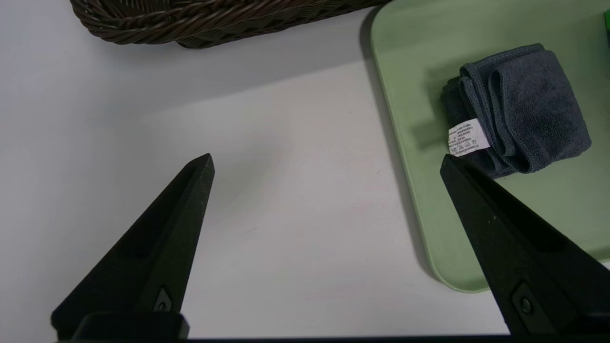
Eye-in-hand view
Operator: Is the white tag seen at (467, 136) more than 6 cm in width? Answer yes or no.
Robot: No.
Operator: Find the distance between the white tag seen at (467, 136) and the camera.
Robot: Around 24.4 cm.
